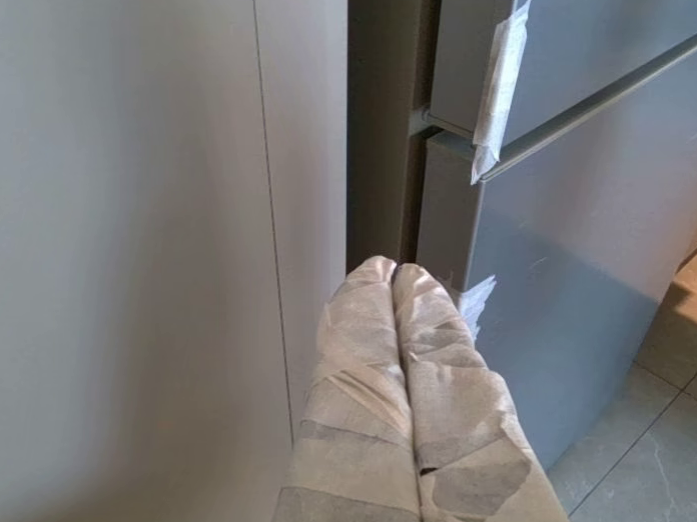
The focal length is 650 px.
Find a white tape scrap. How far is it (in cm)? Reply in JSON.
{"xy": [509, 34], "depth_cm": 36.2}
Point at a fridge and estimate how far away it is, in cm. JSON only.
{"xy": [576, 79], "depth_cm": 45.7}
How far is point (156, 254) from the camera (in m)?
0.371
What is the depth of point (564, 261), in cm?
60.6
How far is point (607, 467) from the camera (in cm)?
117.5
